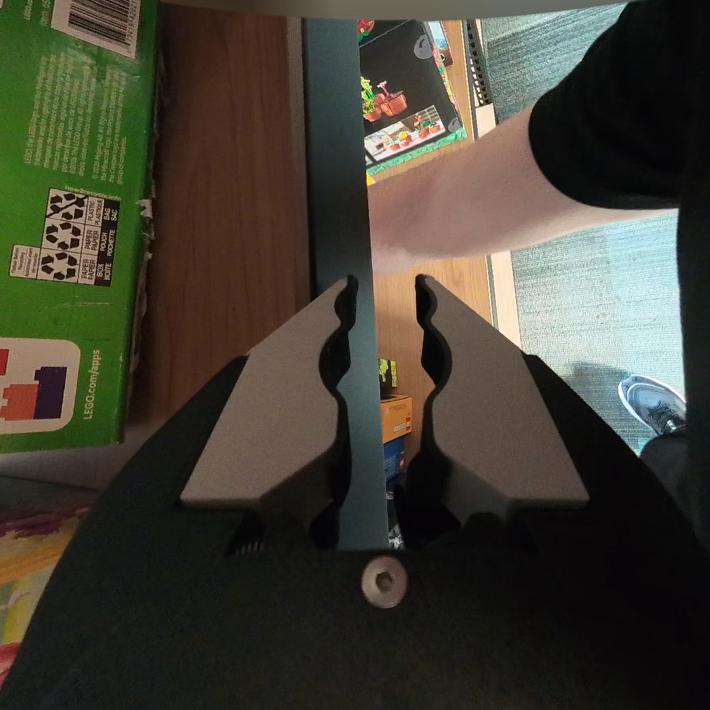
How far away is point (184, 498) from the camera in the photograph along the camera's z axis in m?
0.068

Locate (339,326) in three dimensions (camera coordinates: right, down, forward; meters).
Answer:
(-0.004, -0.009, 0.104)

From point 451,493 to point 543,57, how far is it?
1632 millimetres

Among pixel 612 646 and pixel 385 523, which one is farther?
pixel 385 523

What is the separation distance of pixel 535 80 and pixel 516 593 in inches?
62.98

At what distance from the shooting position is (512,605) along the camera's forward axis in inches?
1.92

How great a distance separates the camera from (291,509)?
0.233 feet

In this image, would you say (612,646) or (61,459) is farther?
(61,459)

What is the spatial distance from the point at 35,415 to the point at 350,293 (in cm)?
10.9

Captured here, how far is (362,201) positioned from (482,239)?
0.513 ft

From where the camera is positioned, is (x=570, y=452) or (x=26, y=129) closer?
(x=570, y=452)

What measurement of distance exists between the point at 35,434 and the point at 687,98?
29.9 centimetres

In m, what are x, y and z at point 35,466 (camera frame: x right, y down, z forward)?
(-0.145, 0.050, 0.194)

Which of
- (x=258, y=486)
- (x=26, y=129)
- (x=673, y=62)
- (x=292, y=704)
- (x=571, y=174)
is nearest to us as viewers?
(x=292, y=704)

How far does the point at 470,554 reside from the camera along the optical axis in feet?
0.177

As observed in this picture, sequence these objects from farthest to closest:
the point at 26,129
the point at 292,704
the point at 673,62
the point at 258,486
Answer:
1. the point at 673,62
2. the point at 26,129
3. the point at 258,486
4. the point at 292,704

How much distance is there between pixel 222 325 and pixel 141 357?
4.7 cm

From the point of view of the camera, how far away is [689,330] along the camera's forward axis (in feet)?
0.533

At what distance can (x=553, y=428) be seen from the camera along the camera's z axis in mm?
73

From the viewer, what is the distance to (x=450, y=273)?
625 mm

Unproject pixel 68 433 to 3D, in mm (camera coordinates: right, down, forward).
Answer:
(-94, 25, 138)

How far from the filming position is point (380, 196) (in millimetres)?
343

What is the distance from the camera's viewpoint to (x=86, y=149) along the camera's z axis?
0.470 ft
